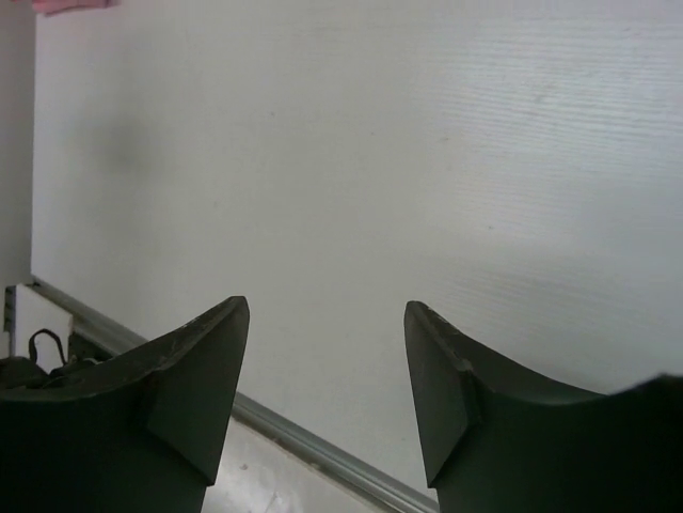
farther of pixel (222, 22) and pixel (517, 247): pixel (222, 22)
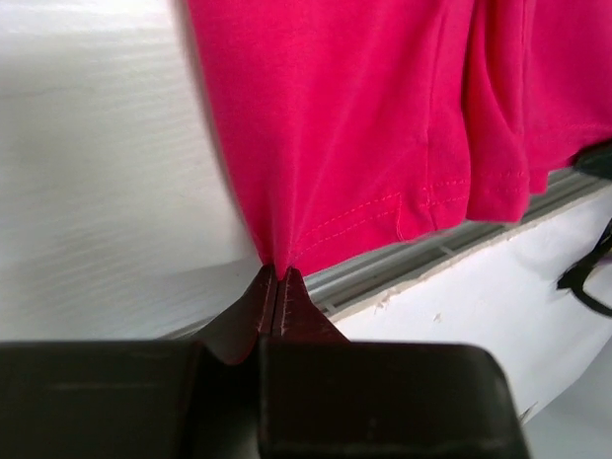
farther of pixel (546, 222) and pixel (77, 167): pixel (546, 222)
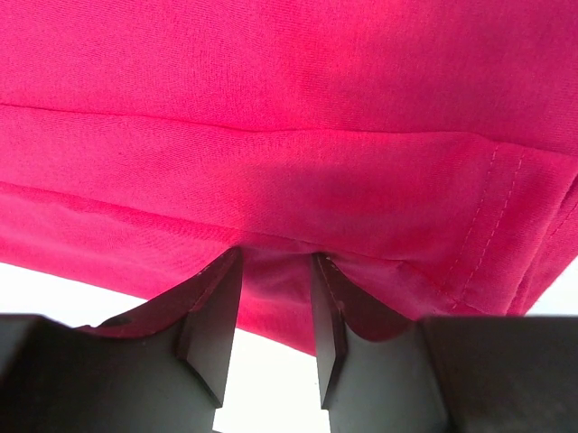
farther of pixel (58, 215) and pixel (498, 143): pixel (58, 215)
